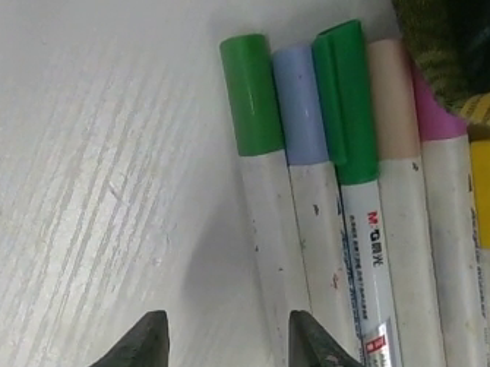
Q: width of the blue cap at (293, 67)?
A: About 1.1 cm.
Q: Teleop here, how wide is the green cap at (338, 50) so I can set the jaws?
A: About 1.3 cm.
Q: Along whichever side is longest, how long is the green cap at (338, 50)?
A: About 4.0 cm.
